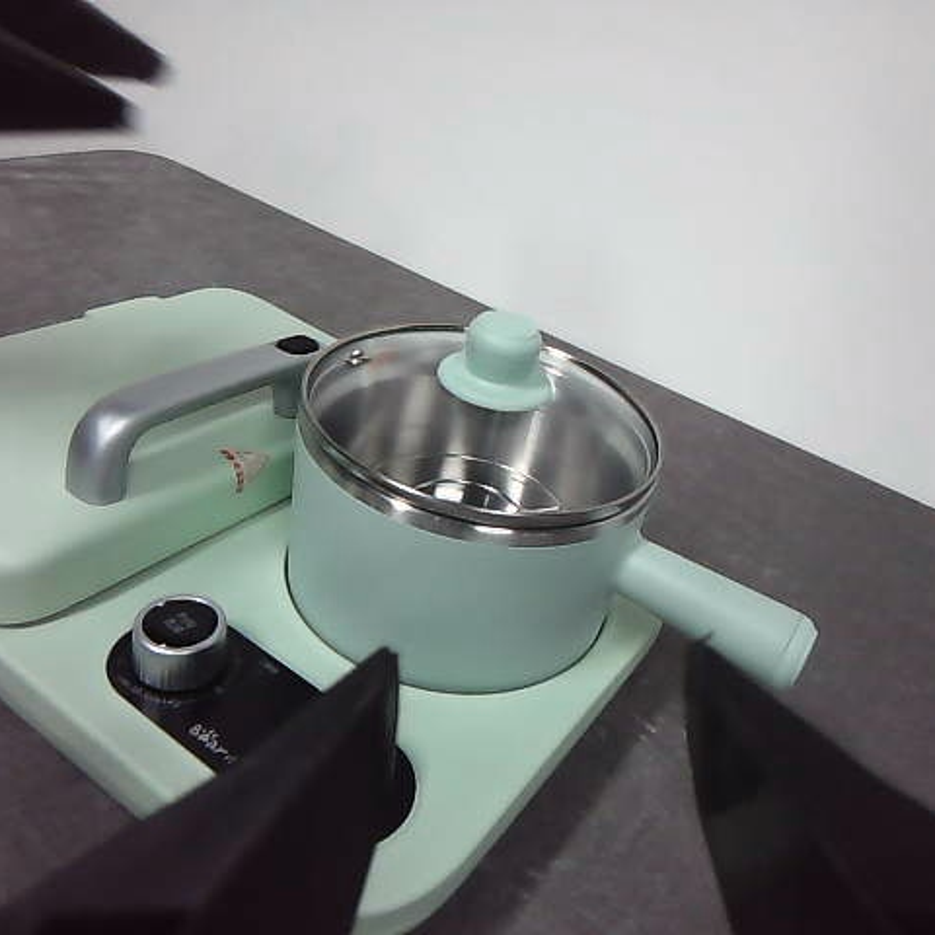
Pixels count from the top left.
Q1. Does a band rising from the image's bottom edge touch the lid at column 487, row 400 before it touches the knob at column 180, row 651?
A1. No

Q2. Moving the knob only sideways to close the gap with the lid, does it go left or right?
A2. Right

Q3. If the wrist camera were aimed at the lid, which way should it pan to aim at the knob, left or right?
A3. Left

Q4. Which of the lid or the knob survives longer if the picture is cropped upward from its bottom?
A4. The lid

